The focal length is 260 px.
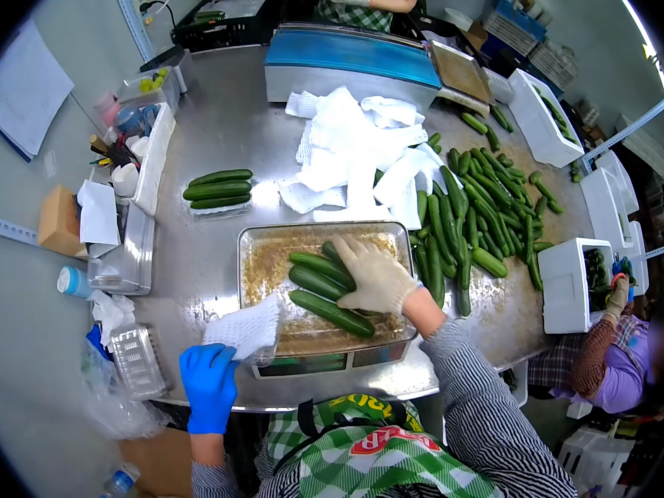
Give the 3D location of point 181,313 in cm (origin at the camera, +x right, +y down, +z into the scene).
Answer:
(-35.1, 15.0, 50.6)

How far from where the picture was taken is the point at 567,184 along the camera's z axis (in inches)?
36.22

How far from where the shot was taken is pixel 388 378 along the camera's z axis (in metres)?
0.542

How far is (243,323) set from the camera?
36.5 centimetres

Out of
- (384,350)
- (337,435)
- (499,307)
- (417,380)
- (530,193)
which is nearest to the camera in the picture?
(337,435)

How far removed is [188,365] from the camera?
29.2 cm

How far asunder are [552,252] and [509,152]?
0.432 meters

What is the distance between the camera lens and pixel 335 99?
0.590 m

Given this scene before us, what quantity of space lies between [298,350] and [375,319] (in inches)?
5.97

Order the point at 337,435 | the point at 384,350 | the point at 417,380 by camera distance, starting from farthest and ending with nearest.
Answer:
the point at 417,380 > the point at 384,350 > the point at 337,435

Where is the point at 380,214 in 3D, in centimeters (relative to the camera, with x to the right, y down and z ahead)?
(11.1, -8.1, 57.9)

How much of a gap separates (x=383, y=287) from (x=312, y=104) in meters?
0.537

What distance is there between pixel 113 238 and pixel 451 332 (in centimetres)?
62.9

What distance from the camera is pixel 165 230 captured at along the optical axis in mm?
559

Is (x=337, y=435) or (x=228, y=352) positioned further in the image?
(x=228, y=352)

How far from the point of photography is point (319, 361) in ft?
1.557

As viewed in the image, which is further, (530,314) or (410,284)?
(530,314)

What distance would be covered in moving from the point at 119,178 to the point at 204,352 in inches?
18.48

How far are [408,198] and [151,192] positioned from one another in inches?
25.80

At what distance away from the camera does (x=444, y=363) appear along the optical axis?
31.9 centimetres

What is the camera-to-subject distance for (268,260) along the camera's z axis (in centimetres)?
46.1

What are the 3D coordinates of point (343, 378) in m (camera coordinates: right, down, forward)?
(0.025, 0.292, 0.520)

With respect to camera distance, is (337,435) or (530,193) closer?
(337,435)
